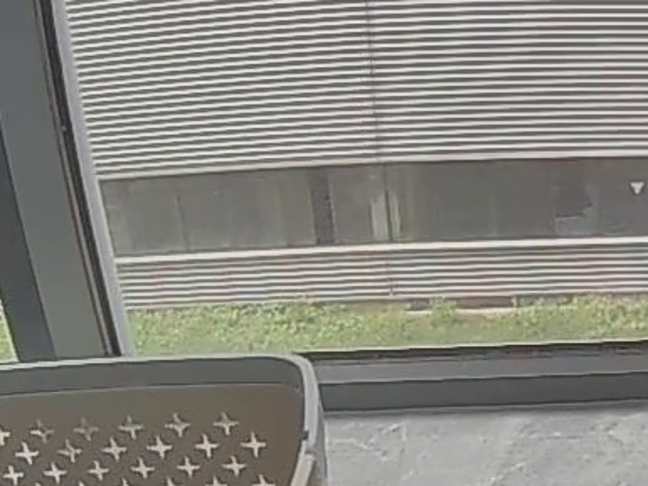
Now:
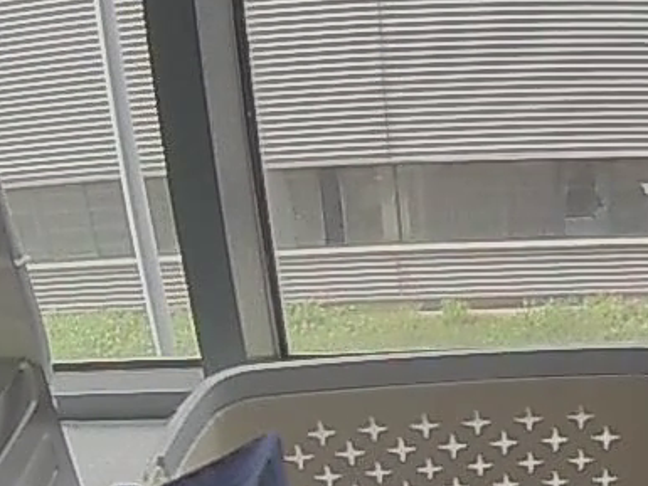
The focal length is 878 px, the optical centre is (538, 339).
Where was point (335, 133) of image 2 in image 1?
[145, 146]
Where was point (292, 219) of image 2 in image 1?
[113, 229]
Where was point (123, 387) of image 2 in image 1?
out of view
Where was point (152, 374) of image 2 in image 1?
out of view
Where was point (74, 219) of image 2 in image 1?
out of view
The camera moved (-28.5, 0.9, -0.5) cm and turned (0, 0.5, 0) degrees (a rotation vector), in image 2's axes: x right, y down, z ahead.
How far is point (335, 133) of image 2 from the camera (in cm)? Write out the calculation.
Match in image 1: (145, 146)
Lens distortion: too large to triangulate
Depth ~ 115.2 cm
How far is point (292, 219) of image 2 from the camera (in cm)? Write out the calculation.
Match in image 1: (113, 229)
Lens distortion: too large to triangulate
Depth ~ 120.3 cm
